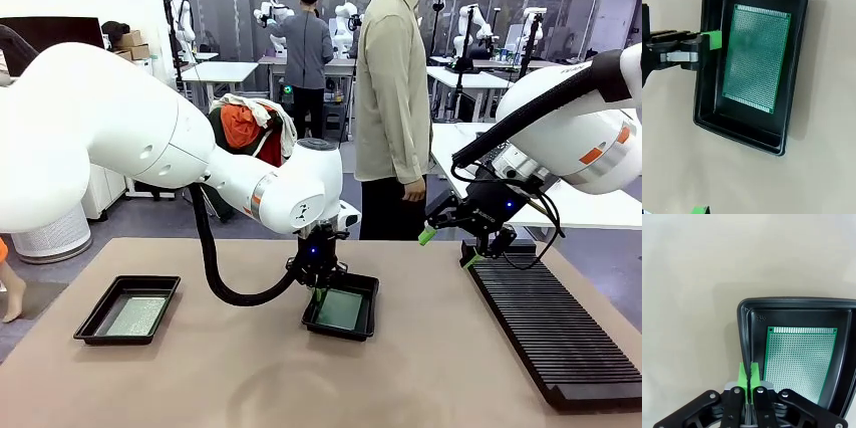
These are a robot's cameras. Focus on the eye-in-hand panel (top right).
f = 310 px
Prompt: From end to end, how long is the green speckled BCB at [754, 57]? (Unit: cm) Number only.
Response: 11.8

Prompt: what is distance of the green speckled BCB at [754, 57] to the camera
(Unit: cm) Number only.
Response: 36.1

